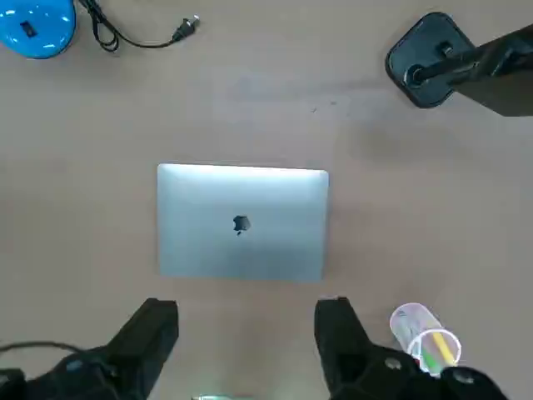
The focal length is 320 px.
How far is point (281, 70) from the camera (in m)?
0.546
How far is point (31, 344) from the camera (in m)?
0.649
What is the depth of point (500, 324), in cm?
63.6
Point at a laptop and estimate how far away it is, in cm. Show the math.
Pixel: (241, 222)
Edges: (157, 219), (326, 226)
Size in the image = √((326 - 157)² + (226 - 219)²) = 169 px
Physical size ≈ 31.0 cm
Depth = focal length · physical size / size in the image = 320 · 31.0 / 169 = 58.7 cm
